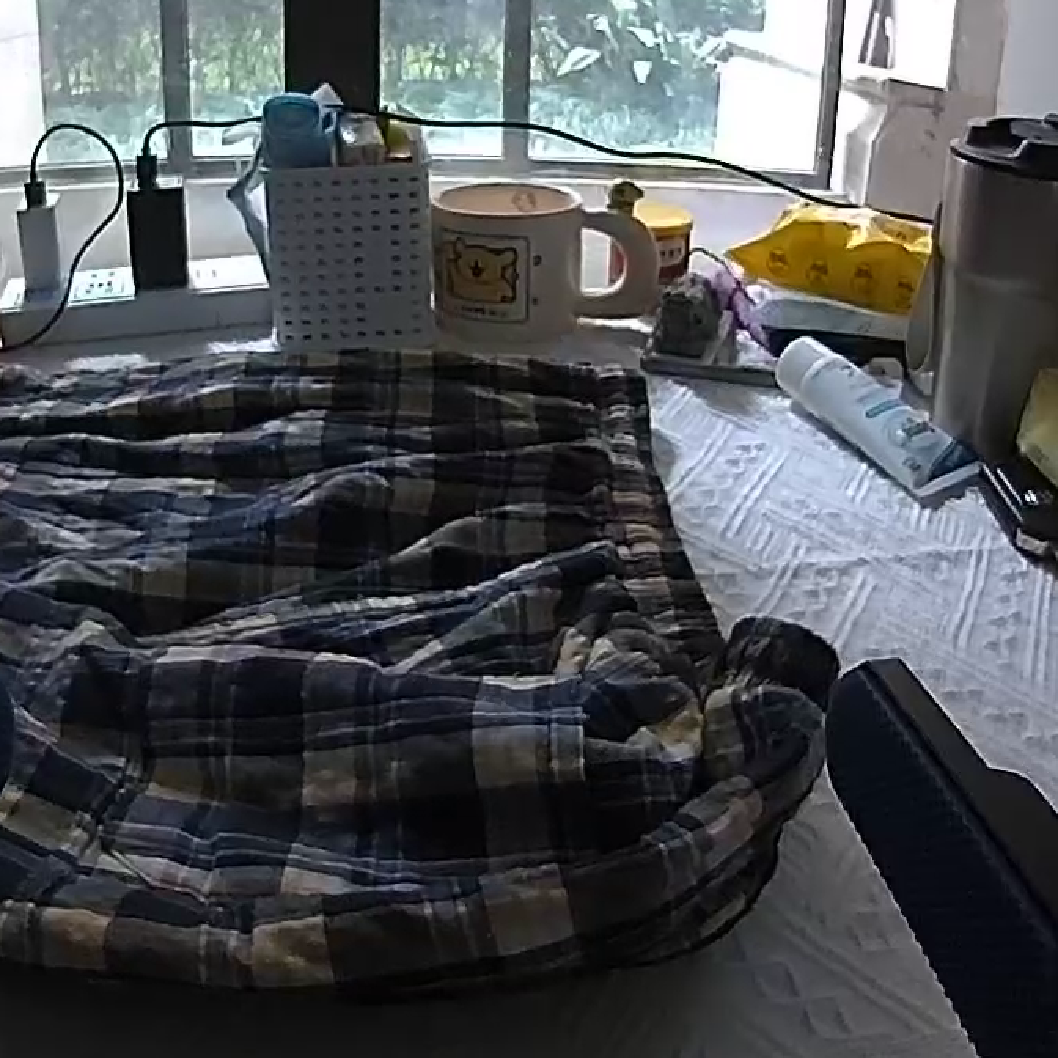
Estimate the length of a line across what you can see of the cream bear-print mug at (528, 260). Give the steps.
Physical size ~ 13.5 cm
Opposite edges: (434, 260), (654, 260)
Size in the image = 654 - 434 = 220 px
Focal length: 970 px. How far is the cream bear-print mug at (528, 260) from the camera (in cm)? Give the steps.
Depth = focal length * physical size / size in the image = 970 * 13.5 / 220 = 59.5 cm
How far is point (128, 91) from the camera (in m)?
1.99
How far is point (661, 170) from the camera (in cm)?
213.0
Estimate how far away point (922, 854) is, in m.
0.08
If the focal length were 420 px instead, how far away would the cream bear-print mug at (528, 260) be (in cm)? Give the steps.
Depth = focal length * physical size / size in the image = 420 * 13.5 / 220 = 25.8 cm
